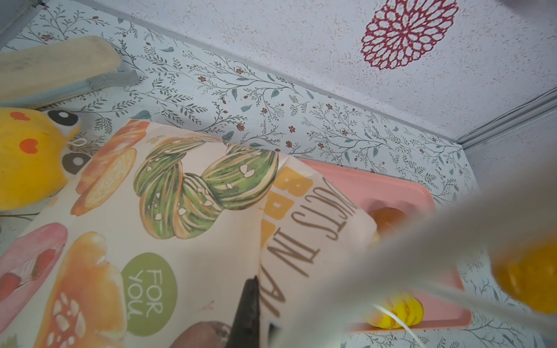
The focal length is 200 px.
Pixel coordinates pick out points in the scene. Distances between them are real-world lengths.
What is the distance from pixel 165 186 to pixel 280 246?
90mm

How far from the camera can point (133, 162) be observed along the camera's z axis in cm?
14.6

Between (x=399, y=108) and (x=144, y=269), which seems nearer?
(x=144, y=269)

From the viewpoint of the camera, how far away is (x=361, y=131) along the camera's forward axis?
544mm

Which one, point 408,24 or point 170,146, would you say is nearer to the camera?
point 170,146

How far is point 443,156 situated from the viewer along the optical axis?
64.9 cm

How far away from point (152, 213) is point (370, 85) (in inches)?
24.39

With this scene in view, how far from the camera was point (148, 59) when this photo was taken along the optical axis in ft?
1.237

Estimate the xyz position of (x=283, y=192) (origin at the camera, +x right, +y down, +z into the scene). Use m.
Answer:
(0.002, 0.010, 0.119)

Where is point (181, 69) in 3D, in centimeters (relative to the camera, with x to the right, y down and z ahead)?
(-20.0, -20.1, 39.8)

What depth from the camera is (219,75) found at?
431 mm

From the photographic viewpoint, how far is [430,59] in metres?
0.524

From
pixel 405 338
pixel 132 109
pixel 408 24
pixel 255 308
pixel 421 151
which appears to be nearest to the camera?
pixel 255 308

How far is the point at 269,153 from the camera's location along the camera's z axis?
144mm

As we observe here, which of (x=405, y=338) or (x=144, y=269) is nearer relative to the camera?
(x=144, y=269)

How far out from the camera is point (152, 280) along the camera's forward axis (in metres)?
0.101

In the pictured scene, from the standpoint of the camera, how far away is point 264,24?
450mm

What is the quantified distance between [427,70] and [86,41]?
0.721 metres

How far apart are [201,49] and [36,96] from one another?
0.979ft

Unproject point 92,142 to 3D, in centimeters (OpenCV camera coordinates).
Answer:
(-28.0, -4.4, 28.0)

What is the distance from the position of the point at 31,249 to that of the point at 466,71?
2.648 feet

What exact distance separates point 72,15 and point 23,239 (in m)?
0.449

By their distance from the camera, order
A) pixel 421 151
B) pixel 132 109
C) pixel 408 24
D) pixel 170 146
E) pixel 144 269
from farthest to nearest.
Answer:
pixel 421 151 → pixel 408 24 → pixel 132 109 → pixel 170 146 → pixel 144 269
